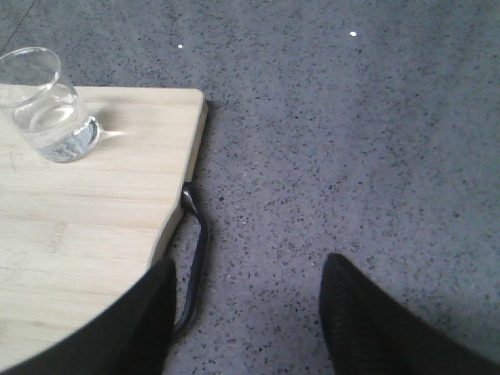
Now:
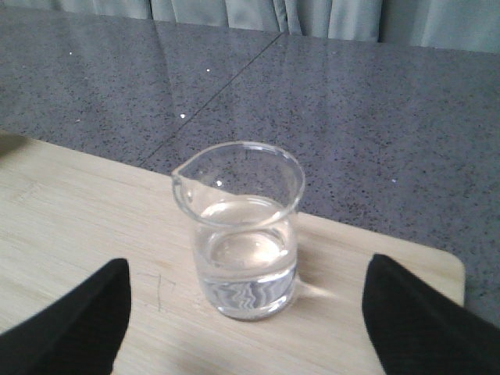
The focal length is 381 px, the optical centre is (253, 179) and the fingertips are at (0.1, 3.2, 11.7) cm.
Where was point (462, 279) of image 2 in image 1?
[201, 103]
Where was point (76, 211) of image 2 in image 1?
out of view
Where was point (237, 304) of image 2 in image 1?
[61, 152]
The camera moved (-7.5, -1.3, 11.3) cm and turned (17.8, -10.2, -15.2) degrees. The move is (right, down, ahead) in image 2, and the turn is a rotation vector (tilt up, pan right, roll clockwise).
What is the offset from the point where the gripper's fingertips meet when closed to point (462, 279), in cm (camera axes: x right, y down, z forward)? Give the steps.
Same point in image 1: (201, 103)
Lens distortion: small
With the camera's turn undone = (201, 103) rotated by (-17.8, 10.2, 15.2) degrees = (275, 220)
Disparity in x = 275 - 462 = -187 px
Pixels from centre = 275 - 253 = 22 px
Depth = (focal length × move right - pixels from centre × move ahead) / disparity = (381 × (-7.5) - 22 × 11.3) / (-187) = (-2857.5 - 248.6) / (-187) = -3106.1 / (-187) = 16.6 cm
Right of the camera = (x - centre x) × depth / focal length = (462 - 253) × 16.6 / 381 = 9.1 cm
Down from the camera = (y - centre y) × depth / focal length = (279 - 179) × 16.6 / 381 = 4.4 cm
From the fingertips = (right, down, depth) - fingertips = (9.1, 4.4, 16.6) - (0.1, 3.2, 11.7) = (9.0, 1.2, 4.9) cm
Between the fingers? no
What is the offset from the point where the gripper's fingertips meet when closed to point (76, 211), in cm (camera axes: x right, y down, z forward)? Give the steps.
Same point in image 1: out of view, so can't triangulate
Depth by eye ≈ 21.7 cm
Right of the camera ≈ -9.9 cm
Down from the camera ≈ 1.8 cm
From the fingertips = (right, down, depth) - fingertips = (-9.9, 1.8, 21.7) - (0.1, 3.2, 11.7) = (-10.0, -1.4, 10.0) cm
Between the fingers? no
